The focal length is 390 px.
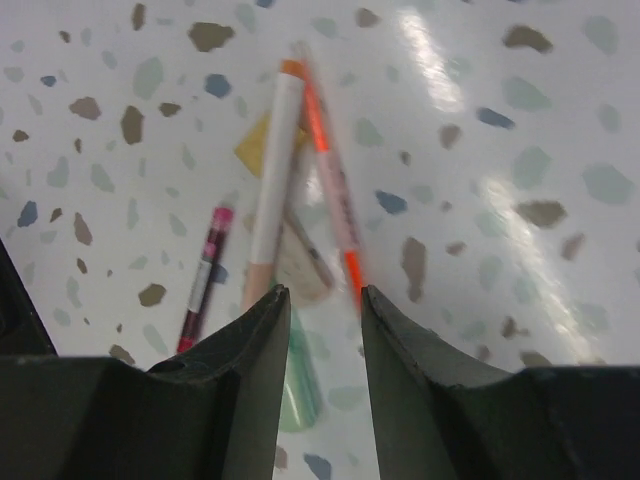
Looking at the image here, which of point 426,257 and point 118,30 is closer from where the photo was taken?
point 426,257

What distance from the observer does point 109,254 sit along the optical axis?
0.776ft

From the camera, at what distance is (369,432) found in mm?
206

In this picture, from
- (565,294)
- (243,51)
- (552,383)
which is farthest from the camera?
(243,51)

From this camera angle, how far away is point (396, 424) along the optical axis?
77 millimetres

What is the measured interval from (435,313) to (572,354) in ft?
0.204

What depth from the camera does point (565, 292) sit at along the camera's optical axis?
173mm

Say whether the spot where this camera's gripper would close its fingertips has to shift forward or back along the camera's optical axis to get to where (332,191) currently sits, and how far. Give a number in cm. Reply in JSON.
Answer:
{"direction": "forward", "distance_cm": 4.1}

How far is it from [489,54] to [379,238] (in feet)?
0.309

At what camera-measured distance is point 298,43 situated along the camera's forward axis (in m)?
0.190

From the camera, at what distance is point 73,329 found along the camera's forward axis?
0.252 metres

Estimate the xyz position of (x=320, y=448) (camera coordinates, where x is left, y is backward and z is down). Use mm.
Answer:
(4, -215, 111)

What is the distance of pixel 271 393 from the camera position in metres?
0.105

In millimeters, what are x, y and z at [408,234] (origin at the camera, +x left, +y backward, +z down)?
(-38, -188, -6)

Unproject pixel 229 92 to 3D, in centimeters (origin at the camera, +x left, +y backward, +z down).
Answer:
(5.1, -20.3, -8.0)

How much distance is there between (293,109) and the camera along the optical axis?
17.5cm

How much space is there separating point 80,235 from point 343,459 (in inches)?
8.05

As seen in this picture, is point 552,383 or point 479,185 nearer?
point 552,383

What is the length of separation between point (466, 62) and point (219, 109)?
123 millimetres

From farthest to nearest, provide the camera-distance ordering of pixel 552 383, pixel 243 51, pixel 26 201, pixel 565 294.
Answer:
pixel 26 201 > pixel 243 51 > pixel 565 294 > pixel 552 383

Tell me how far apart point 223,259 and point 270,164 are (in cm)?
6.6

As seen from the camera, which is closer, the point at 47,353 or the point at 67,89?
the point at 67,89

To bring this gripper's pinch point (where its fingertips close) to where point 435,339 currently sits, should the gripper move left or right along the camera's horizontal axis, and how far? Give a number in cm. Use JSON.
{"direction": "right", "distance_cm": 2.7}

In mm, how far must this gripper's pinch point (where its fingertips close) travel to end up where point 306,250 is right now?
47

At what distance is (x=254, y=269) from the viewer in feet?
0.608

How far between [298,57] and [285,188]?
66mm

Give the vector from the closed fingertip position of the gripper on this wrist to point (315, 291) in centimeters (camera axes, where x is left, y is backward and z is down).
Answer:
(0.5, -4.2, 0.4)
